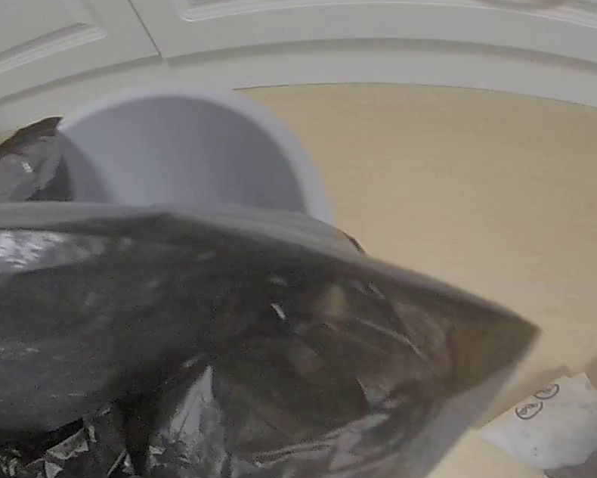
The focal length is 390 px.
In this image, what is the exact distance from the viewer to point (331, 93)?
516 mm

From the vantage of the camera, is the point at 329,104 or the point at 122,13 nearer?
the point at 122,13

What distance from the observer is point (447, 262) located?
1.321 ft

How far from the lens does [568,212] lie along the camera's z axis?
1.351ft

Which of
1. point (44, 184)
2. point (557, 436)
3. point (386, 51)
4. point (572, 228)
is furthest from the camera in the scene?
point (386, 51)

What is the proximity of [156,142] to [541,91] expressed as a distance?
0.476 m

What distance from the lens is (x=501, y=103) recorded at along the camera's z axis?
0.482 meters

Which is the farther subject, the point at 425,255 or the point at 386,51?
the point at 386,51

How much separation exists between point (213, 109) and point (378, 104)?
13.38 inches

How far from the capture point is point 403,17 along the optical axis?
0.409 m

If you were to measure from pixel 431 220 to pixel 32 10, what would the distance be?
0.522 meters

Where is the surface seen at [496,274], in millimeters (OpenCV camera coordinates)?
(203, 29, 392)

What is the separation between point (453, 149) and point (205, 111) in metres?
0.340

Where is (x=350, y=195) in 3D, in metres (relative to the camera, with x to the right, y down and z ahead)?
(0.058, -0.049, 0.450)

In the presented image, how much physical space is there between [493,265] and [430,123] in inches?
7.35

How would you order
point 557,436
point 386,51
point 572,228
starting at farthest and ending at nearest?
point 386,51, point 572,228, point 557,436

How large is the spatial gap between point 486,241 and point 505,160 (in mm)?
109

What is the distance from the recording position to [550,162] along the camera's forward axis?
1.444 ft

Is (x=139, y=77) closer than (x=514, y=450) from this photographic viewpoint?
No

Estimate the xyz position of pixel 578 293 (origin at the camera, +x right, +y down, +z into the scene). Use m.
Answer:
(0.294, 0.040, 0.373)

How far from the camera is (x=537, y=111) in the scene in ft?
1.550

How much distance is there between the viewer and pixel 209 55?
0.486 m

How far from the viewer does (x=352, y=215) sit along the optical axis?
439 mm
